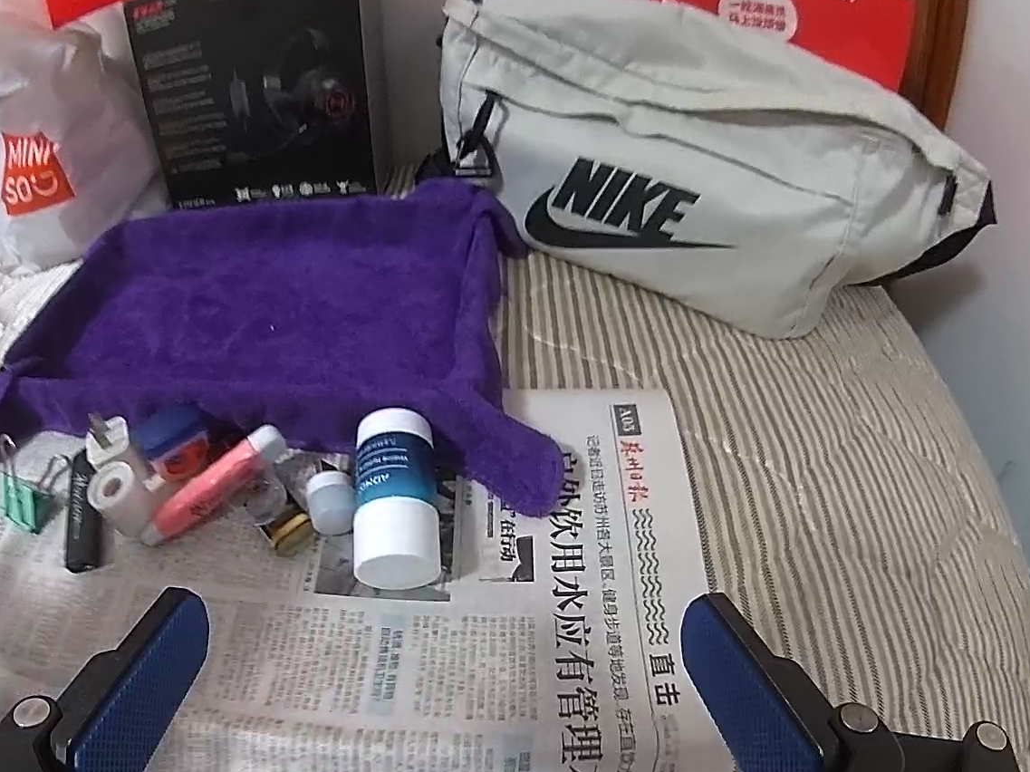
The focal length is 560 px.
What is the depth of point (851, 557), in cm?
22.8
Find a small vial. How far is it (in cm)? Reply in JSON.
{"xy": [328, 503], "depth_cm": 24.4}
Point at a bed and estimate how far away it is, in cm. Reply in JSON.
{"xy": [842, 471], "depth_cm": 26.3}
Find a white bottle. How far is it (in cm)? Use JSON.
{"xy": [396, 498], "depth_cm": 22.6}
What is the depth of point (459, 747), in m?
0.184
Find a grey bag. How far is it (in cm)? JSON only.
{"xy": [688, 181], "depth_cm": 28.9}
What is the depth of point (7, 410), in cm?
28.4
